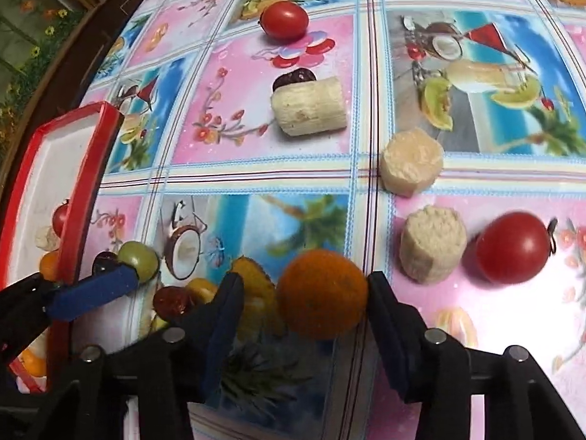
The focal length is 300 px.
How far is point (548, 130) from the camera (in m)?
0.11
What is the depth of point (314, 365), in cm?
12.1
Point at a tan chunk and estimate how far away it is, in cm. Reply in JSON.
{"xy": [432, 245], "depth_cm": 9.8}
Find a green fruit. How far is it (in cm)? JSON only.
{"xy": [136, 254], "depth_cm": 15.4}
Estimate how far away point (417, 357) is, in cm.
6.6
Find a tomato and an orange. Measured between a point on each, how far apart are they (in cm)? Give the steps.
Tomato: at (283, 20), depth ~ 17.7 cm
Orange: at (320, 289), depth ~ 10.2 cm
Offset across the image ~ 16.0 cm
Depth offset = 17.7 - 10.2 = 7.5 cm
Distance = sqrt(offset across the image**2 + depth offset**2) = sqrt(16.0**2 + 7.5**2) = 17.7 cm
